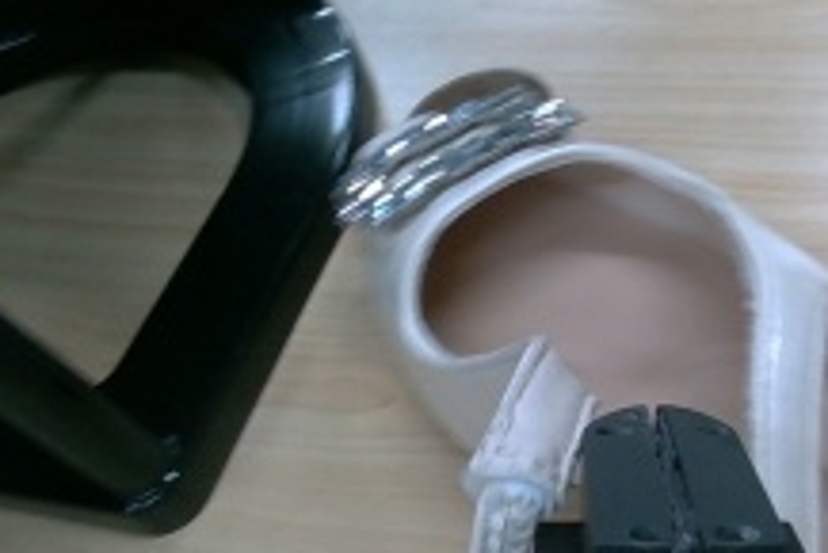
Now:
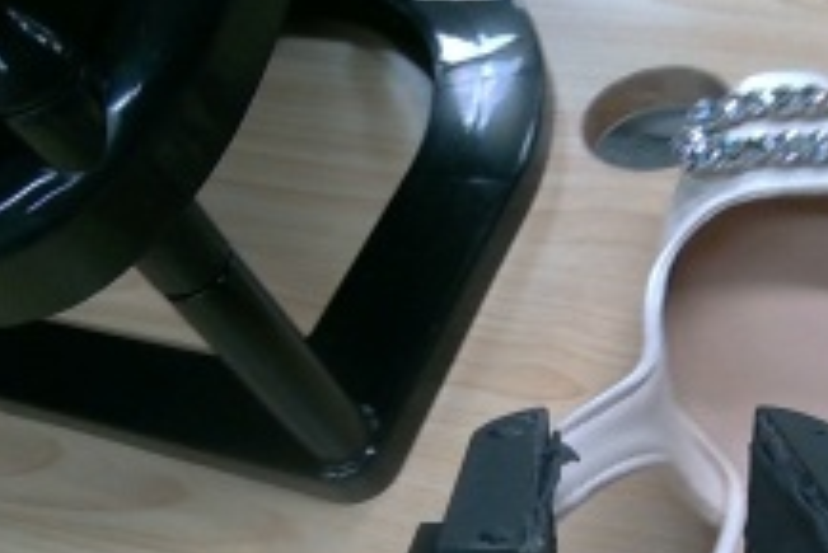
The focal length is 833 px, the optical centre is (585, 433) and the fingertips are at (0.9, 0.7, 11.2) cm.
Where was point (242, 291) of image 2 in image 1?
out of view
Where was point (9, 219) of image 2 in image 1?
out of view
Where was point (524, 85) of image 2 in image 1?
[343, 100]
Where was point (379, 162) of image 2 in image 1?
[200, 188]
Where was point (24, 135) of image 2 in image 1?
out of view
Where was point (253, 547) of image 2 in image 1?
out of view
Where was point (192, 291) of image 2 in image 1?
out of view
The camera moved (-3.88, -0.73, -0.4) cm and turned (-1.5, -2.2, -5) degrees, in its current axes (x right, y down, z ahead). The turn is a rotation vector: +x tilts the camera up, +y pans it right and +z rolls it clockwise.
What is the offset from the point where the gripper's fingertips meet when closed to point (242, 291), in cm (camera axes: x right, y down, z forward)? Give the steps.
Match in image 1: out of view, so can't triangulate
Depth ≈ 16.1 cm
Right of the camera = (x - centre x) · depth / focal length = (242 - 585) · 16.1 / 833 = -6.6 cm
Down from the camera = (y - centre y) · depth / focal length = (291 - 433) · 16.1 / 833 = -2.7 cm
From the fingertips = (right, down, depth) - fingertips = (-6.6, -2.7, 16.1) - (0.9, 0.7, 11.2) = (-7.5, -3.4, 4.9) cm
Between the fingers? no
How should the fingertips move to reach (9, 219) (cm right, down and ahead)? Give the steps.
Match in image 1: out of view, so can't triangulate
Depth ≈ 12.9 cm
Right of the camera = (x - centre x) · depth / focal length = (9 - 585) · 12.9 / 833 = -8.9 cm
Down from the camera = (y - centre y) · depth / focal length = (219 - 433) · 12.9 / 833 = -3.3 cm
From the fingertips = (right, down, depth) - fingertips = (-8.9, -3.3, 12.9) - (0.9, 0.7, 11.2) = (-9.8, -4.0, 1.7) cm
Between the fingers? no
